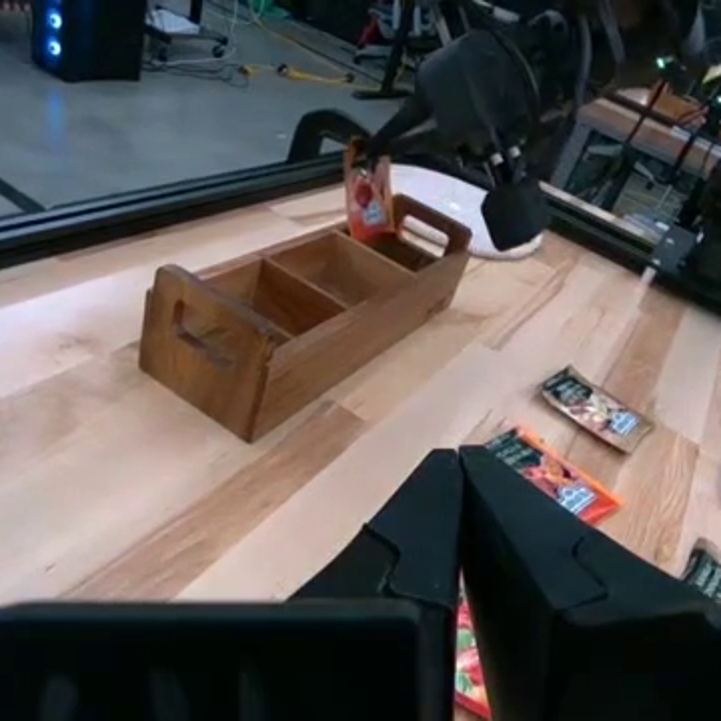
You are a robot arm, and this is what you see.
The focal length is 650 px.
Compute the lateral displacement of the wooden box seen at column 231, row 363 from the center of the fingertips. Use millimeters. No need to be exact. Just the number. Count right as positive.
-92

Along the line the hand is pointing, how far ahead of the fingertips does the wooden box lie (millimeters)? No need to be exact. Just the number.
193

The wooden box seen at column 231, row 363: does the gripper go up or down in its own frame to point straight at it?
down

